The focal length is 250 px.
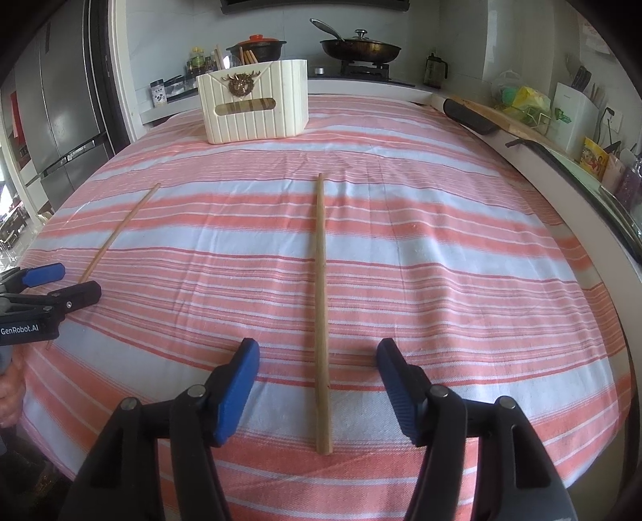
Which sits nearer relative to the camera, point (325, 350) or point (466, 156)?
point (325, 350)

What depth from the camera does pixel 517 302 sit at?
13.4cm

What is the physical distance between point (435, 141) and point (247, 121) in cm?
30.1

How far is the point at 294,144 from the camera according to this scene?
299 millimetres

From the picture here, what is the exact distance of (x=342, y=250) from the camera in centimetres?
16.7

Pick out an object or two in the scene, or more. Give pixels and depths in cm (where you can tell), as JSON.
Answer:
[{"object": "grey fridge", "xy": [68, 112]}, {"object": "frying pan", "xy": [361, 48]}, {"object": "knife block", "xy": [573, 112]}, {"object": "dark board", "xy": [469, 116], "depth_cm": 37.9}, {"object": "cream ribbed utensil holder", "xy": [257, 108], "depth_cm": 28.5}, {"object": "black pot", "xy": [257, 46]}]

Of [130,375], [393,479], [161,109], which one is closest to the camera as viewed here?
[393,479]

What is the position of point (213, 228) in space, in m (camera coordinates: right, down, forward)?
(-0.084, -0.040, 0.186)

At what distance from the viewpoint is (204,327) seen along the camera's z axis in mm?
127

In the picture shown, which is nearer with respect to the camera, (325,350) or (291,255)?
(325,350)

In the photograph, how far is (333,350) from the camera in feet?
0.395

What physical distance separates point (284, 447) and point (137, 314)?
124 mm

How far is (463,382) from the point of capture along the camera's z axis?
0.102 m

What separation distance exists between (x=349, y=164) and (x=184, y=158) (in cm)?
24.0

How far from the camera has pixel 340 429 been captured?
0.307 feet

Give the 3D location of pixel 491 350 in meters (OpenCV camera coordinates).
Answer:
(0.102, 0.043, 0.113)

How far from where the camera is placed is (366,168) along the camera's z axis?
0.816 ft

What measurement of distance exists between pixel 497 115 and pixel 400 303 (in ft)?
1.673
